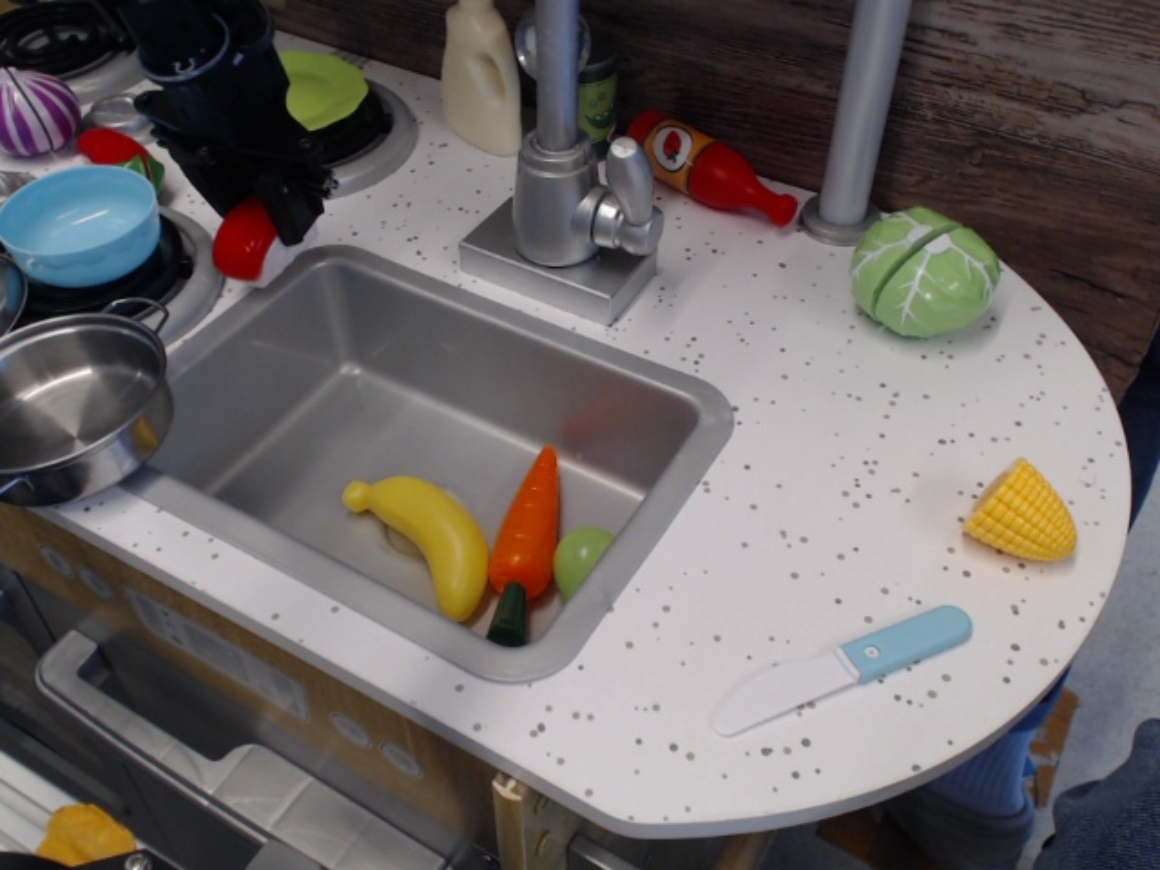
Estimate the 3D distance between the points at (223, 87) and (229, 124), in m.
0.017
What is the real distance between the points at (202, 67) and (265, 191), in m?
0.068
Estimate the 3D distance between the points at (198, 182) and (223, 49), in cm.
8.9
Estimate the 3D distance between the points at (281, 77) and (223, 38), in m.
0.046
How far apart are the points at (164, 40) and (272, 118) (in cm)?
6.4
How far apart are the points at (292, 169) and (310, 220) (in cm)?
4.6
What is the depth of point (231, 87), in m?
0.482
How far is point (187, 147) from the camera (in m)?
0.523
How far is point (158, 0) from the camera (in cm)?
43.6
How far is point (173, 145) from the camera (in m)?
0.524
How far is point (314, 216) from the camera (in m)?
0.557
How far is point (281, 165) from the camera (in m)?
0.507
